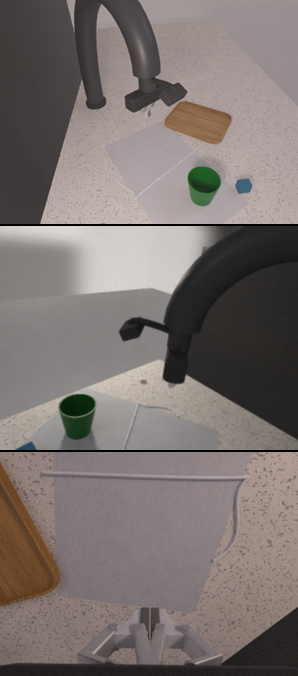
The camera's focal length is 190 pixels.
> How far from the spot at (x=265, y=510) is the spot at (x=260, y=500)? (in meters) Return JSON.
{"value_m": 0.019}
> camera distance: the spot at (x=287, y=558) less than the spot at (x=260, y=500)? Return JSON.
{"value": false}
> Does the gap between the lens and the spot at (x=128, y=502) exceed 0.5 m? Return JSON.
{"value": false}
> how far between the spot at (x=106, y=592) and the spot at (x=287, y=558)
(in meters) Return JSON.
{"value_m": 0.316}
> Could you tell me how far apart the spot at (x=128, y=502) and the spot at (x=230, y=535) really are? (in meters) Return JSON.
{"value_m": 0.169}
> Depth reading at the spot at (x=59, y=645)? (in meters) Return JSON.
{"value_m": 0.392}
